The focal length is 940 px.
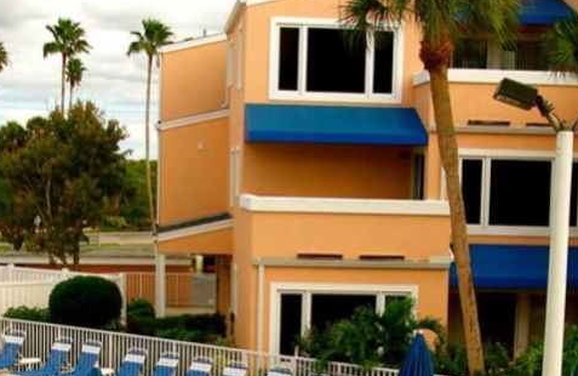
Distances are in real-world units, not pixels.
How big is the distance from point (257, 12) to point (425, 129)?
5.28 metres

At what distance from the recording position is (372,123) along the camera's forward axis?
2377cm

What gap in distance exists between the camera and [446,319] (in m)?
21.0

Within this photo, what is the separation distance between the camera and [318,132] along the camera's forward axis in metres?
23.4

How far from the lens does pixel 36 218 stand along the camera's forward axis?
37811mm

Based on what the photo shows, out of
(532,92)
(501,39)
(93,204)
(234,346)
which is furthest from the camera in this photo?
(93,204)

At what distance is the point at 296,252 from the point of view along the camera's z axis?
66.0 ft

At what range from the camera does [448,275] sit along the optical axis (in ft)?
70.1

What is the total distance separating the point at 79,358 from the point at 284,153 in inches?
312

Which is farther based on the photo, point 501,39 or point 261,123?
point 261,123

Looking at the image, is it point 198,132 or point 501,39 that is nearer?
point 501,39

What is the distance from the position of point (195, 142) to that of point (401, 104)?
25.8ft

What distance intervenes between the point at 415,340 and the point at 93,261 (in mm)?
29555

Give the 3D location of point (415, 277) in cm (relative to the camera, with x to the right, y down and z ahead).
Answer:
(271, 192, 2035)

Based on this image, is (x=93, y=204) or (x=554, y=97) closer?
(x=554, y=97)

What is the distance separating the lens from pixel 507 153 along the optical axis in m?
23.1

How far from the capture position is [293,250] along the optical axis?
20.1 m

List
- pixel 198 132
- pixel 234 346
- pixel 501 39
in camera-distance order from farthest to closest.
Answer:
1. pixel 198 132
2. pixel 234 346
3. pixel 501 39

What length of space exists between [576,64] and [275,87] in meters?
8.05

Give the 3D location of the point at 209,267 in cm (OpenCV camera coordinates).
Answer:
(-418, 415, 4890)

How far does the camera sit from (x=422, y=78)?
23660 mm

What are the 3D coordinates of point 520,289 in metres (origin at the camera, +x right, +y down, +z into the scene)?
(5.69, 2.49, 23.30)

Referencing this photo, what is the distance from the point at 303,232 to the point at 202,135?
34.5 ft
